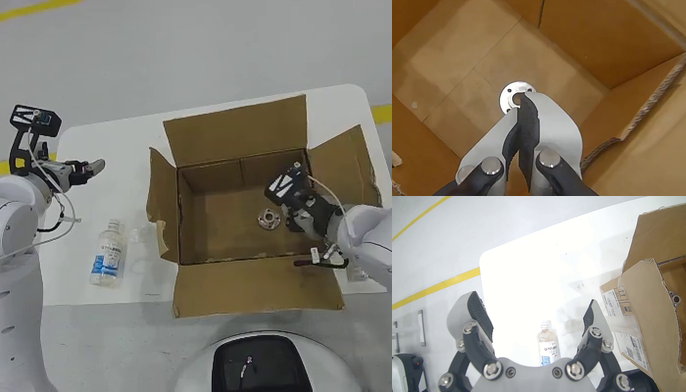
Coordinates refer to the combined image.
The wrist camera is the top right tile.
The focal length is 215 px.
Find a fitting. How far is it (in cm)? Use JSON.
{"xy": [513, 94], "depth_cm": 30.7}
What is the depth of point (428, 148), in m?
0.26
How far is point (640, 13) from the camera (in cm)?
16.7
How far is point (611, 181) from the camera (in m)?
0.15
